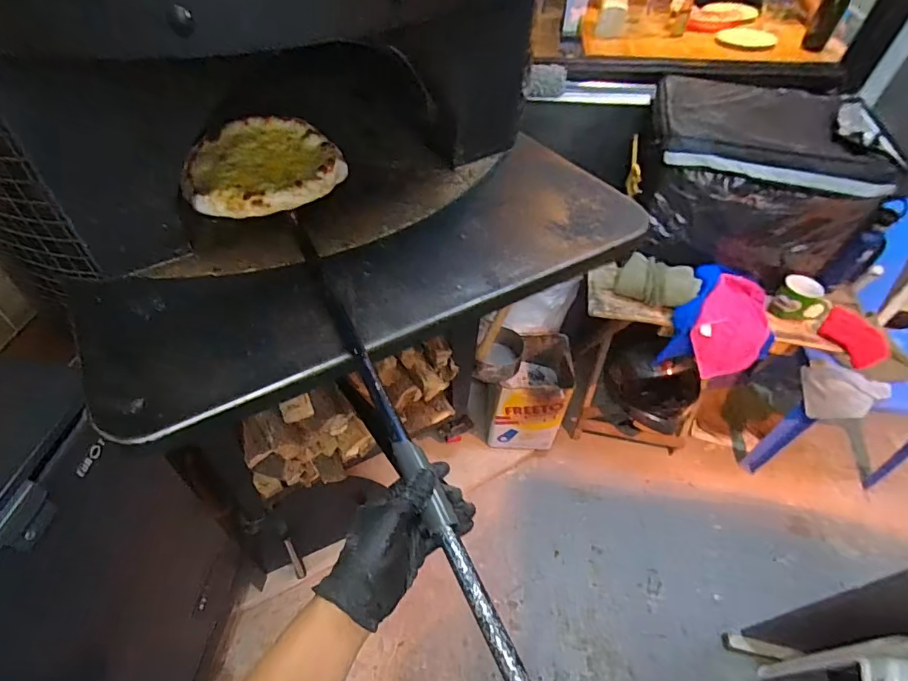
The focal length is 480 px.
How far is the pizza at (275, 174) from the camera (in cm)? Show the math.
Edges: (180, 188), (343, 154)
Physical size: about 27.5 cm
Size in pixels = sqrt((343 - 180)^2 + (188 - 154)^2) = 167 px
Depth = focal length * physical size / size in pixels = 480 * 27.5 / 167 = 79.0 cm
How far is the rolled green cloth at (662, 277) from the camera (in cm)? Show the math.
Edges: (616, 271), (698, 294)
Physical size: about 21.9 cm
Size in pixels = sqrt((698 - 616)^2 + (294 - 271)^2) = 85 px
Depth = focal length * physical size / size in pixels = 480 * 21.9 / 85 = 123.7 cm
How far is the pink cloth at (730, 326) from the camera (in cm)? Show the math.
Edges: (730, 273), (730, 375)
Physical size: about 27.4 cm
Size in pixels = 375 - 273 = 102 px
Depth = focal length * physical size / size in pixels = 480 * 27.4 / 102 = 128.9 cm
